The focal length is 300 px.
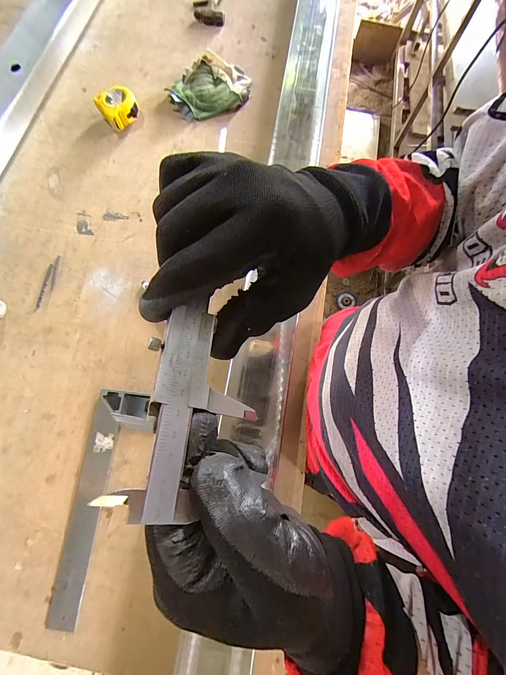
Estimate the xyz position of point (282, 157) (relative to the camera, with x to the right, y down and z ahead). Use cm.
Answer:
(5.8, -36.0, 60.4)

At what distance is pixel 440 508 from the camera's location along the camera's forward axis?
183 mm

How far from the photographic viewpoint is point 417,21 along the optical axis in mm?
1875

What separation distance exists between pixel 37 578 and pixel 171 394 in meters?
0.543

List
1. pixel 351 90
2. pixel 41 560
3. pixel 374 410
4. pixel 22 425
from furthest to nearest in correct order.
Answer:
pixel 351 90 → pixel 22 425 → pixel 41 560 → pixel 374 410

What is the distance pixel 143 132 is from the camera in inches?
27.30

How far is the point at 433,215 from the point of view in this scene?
25.3 cm

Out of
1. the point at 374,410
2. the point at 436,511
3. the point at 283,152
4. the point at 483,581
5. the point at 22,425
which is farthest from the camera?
the point at 283,152

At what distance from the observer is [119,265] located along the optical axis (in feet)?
1.954

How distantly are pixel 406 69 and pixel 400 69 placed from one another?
0.030 m

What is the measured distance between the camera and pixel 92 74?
0.725 meters

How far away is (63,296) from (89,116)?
0.449m

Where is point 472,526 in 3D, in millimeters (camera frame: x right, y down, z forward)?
(119, 102, 163)

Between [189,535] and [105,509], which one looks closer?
[189,535]

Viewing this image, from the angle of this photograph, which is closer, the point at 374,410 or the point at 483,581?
the point at 483,581

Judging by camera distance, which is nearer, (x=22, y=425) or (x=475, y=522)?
(x=475, y=522)

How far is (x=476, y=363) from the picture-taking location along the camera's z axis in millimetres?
196

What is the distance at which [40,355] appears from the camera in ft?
1.808

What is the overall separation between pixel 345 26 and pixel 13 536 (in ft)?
4.322

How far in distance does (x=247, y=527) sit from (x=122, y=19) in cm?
114.4

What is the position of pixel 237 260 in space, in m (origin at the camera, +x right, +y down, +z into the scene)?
(-0.008, -0.037, 0.148)

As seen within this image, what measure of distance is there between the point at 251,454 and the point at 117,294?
0.501m

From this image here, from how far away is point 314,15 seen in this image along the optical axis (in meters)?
0.719
